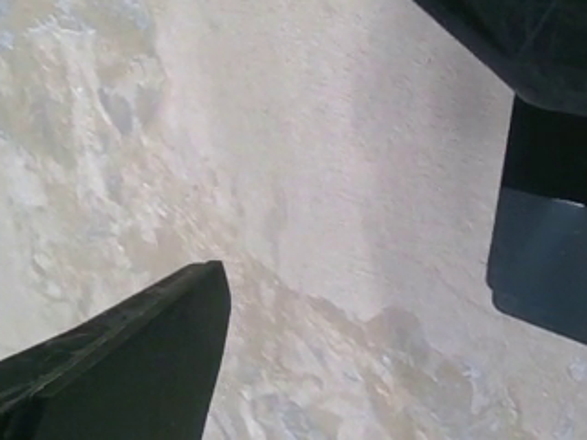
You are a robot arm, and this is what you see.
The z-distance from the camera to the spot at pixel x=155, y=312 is 4.8 in.
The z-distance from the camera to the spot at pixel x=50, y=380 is 3.9 in.
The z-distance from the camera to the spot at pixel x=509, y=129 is 6.5 in.
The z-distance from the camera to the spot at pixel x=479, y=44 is 3.5 in.
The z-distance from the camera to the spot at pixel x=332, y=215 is 8.2 in.
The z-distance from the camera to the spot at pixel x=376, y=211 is 7.8 in.
